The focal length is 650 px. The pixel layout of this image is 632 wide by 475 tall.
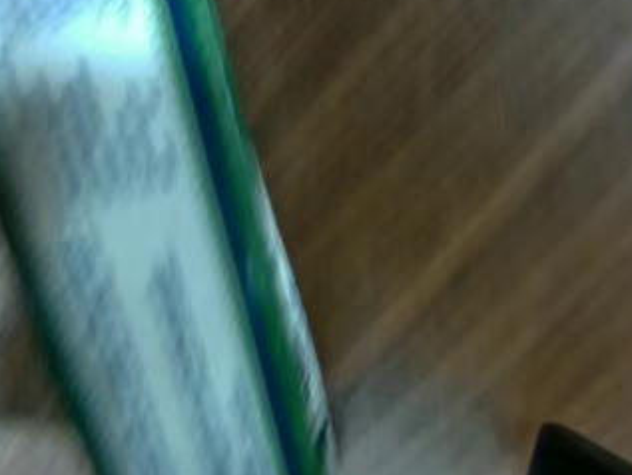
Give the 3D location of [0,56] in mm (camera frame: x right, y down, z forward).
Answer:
(-42, -24, 81)

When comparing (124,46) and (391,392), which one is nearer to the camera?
(124,46)

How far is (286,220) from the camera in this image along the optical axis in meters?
0.094

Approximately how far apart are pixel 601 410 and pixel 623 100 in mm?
46

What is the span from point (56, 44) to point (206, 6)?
20mm

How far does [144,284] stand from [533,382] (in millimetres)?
60

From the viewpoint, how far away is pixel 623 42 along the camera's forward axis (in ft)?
0.290

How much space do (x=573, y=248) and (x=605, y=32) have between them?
1.16 inches

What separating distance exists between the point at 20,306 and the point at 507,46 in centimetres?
8.0

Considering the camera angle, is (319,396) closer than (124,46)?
No

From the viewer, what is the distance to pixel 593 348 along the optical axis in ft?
0.333

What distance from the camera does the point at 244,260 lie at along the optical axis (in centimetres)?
9.3

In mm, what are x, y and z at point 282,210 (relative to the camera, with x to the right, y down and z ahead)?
(-5, -4, 93)

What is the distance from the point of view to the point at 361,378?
102 millimetres

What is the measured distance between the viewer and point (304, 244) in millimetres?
95

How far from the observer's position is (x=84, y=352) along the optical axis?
9.7 centimetres

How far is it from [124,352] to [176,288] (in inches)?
0.54

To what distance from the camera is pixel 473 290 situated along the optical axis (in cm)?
9.8

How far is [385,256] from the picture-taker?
96 mm

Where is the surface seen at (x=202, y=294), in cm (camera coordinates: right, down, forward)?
(-1.7, 0.8, 9.4)
